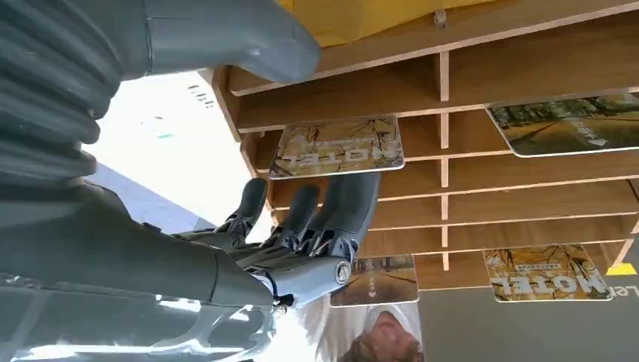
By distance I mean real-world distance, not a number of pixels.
Question: Distance of the point at column 526, row 16 relative to the point at column 412, row 274?
Answer: About 14.7 centimetres, straight-line.

Question: does the camera sit more than 9 centimetres from the point at column 364, row 273
True or false?
Answer: true

Question: Can you tell me which is farther away, the point at column 583, row 111 or the point at column 412, row 274?
Answer: I'd go with the point at column 412, row 274.

